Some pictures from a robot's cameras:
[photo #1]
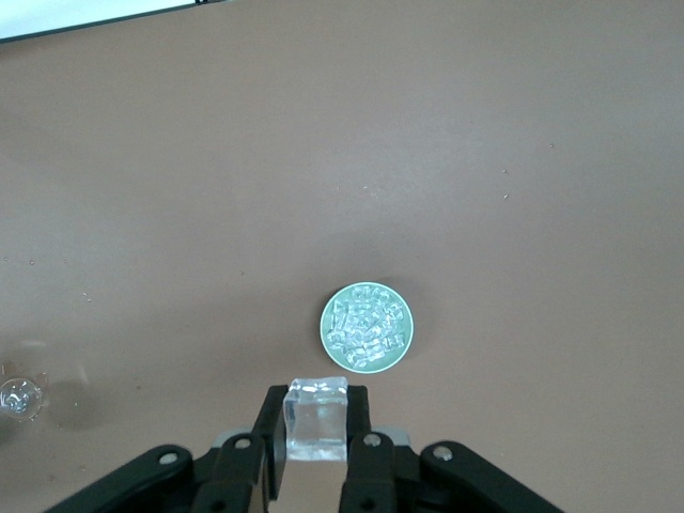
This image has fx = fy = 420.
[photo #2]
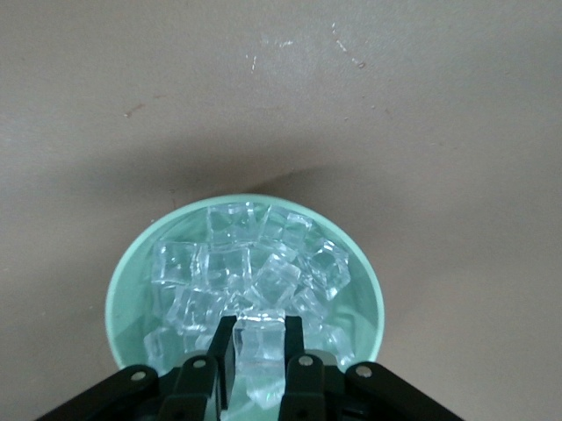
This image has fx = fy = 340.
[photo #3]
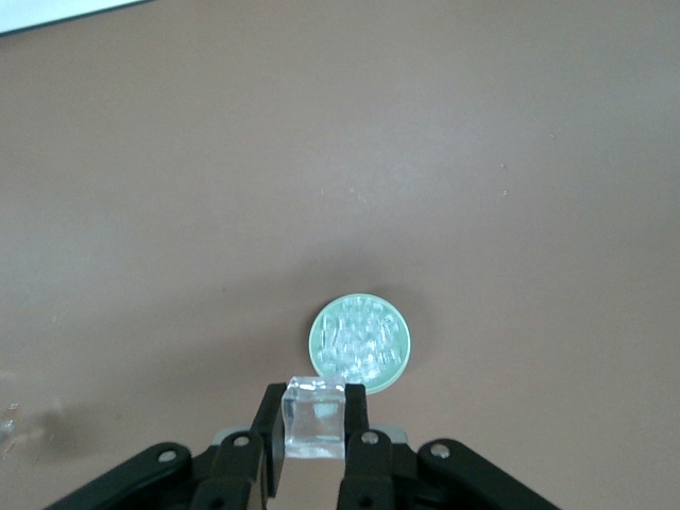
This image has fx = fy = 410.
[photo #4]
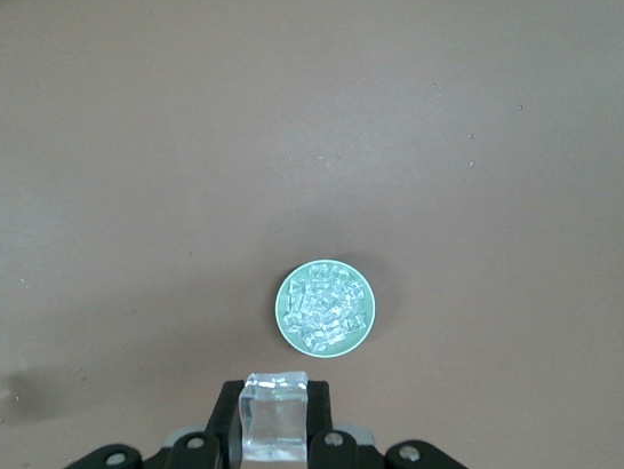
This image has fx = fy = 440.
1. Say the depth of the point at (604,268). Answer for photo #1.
Approximately 0.637 metres.
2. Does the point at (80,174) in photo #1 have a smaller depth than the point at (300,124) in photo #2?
No.
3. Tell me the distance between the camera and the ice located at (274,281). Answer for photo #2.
Approximately 0.175 metres.
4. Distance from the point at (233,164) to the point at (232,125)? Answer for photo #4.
Approximately 0.054 metres.
